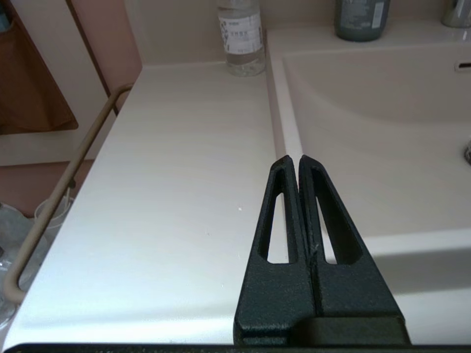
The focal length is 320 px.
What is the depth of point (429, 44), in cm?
45.2
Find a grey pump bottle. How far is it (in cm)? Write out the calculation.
Pixel: (359, 13)
Edge pixels: (334, 20), (386, 20)
Size in the image = 386 - 334 = 52 px
Actual size: about 7.3 cm
Depth = focal length * actual size / size in the image = 320 * 7.3 / 52 = 44.9 cm
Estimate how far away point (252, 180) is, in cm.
35.4
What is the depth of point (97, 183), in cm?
35.8
